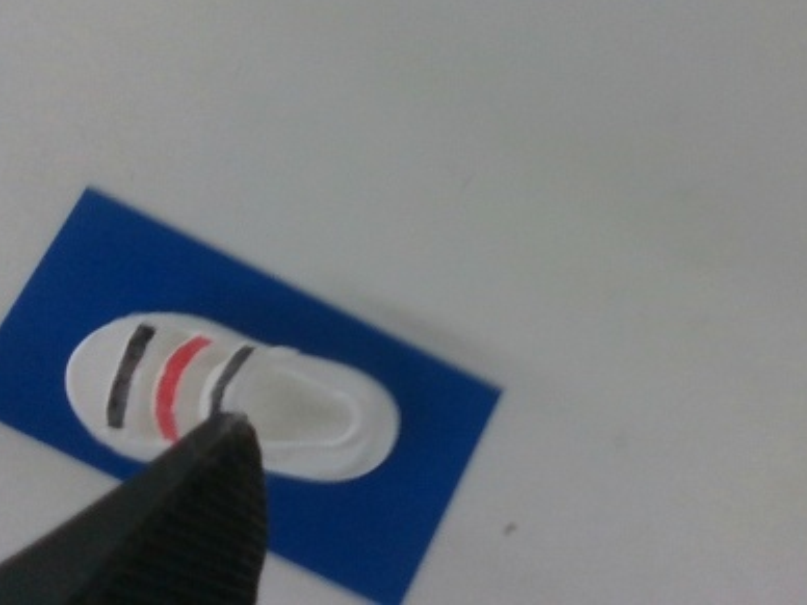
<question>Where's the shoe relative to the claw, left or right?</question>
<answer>Left</answer>
